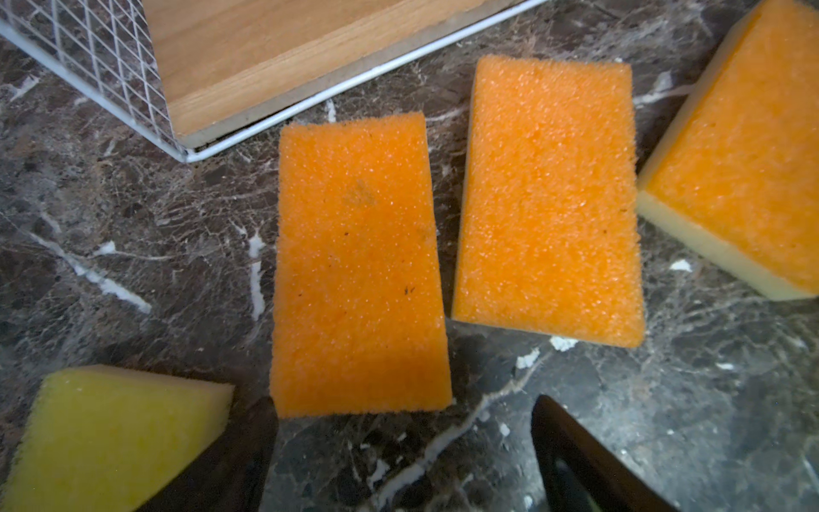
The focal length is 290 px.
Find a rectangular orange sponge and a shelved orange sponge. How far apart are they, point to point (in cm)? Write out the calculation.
Rectangular orange sponge: pixel (359, 331), depth ≈ 11.4 cm
Shelved orange sponge: pixel (547, 274), depth ≈ 11.2 cm
Offset across the image ≈ 7.6 cm
Depth offset = 11.4 − 11.2 = 0.2 cm
Straight-line distance = √(offset across the image² + depth offset²) = √(7.6² + 0.2²) = 7.6 cm
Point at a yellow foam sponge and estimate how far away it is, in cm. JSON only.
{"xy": [117, 429], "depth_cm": 10.9}
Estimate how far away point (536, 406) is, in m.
0.094
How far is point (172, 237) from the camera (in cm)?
14.8
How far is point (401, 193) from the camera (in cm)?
12.6
